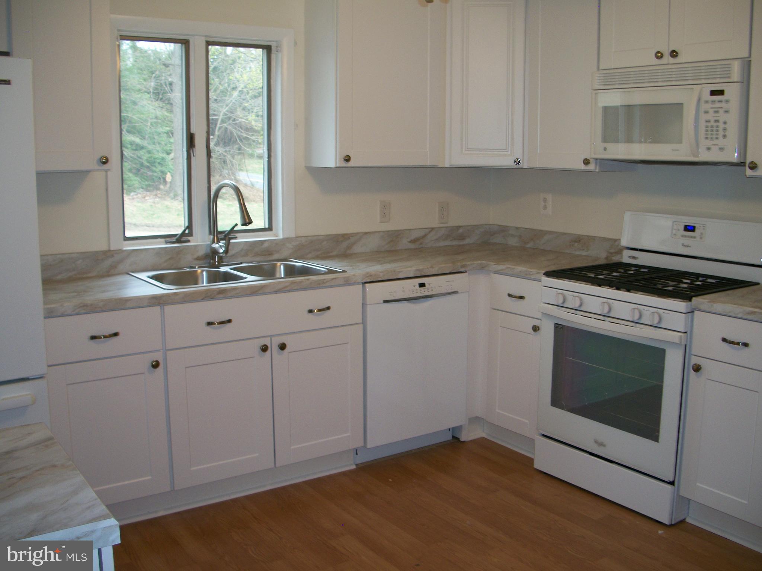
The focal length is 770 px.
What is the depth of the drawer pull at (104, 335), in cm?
275.8
